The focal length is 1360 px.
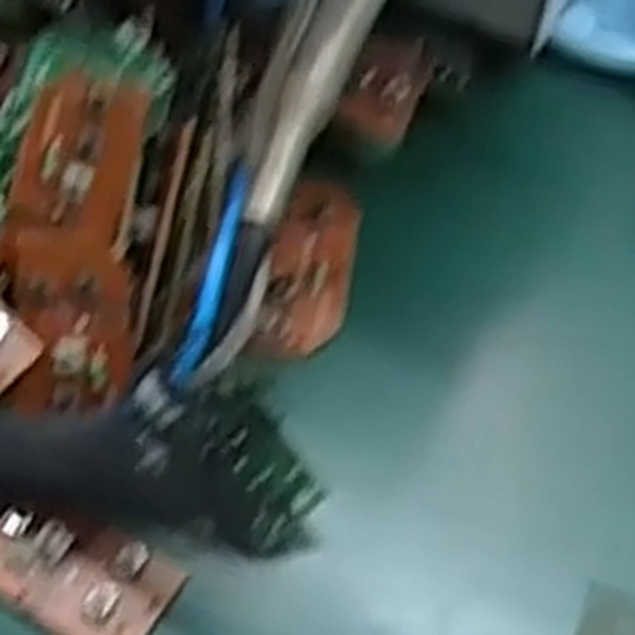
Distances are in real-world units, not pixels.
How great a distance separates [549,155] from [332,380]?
0.349 ft

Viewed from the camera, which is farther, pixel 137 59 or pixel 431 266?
pixel 431 266

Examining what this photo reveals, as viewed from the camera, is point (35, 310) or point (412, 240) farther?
point (412, 240)

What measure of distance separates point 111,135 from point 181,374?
0.070m

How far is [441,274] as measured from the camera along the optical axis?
0.402 m

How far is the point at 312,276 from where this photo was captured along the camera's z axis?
39.0 centimetres

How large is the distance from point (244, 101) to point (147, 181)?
33mm

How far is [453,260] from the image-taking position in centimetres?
40.5

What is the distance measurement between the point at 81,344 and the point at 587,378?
0.143 metres

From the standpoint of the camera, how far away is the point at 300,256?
1.284ft

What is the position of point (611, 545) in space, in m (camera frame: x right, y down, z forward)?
(0.076, 0.058, 0.363)

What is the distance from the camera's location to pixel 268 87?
1.139 ft

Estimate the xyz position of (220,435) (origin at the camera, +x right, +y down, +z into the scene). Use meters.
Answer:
(-0.025, 0.029, 0.353)

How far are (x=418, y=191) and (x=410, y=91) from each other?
0.104 ft

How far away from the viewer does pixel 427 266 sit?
402 millimetres

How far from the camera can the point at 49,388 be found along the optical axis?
351mm

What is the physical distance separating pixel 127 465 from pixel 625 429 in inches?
5.40

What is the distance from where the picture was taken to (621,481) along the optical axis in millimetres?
375

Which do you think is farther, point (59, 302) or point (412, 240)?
point (412, 240)

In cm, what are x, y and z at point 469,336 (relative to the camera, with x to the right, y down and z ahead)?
(4.3, 0.5, 39.4)

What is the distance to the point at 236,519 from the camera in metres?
0.349
